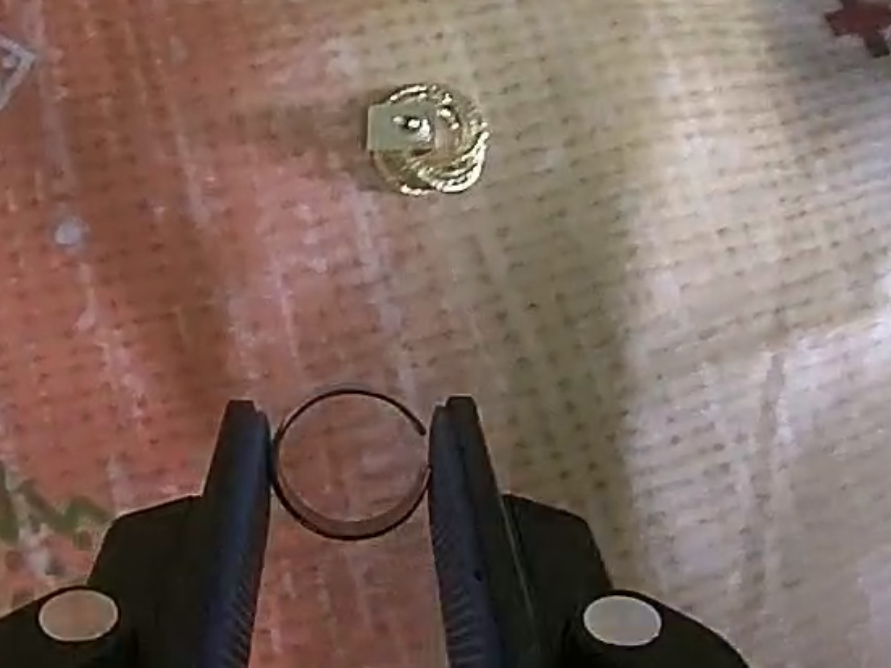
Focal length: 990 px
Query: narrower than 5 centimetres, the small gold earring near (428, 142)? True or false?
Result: true
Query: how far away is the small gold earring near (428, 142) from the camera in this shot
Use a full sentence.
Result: The small gold earring near (428, 142) sits 17.1 centimetres from the camera.
